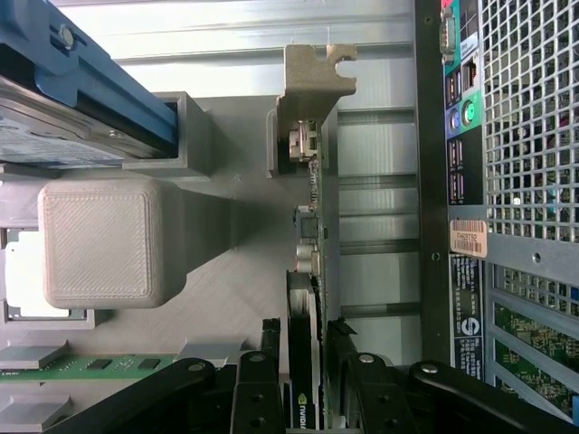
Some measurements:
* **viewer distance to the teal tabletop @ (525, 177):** Not in this picture.
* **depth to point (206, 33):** 8.6 inches.
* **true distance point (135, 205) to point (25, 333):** 8.1 inches.
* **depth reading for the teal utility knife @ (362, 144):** Can't see any teal utility knife.
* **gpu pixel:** (312, 227)
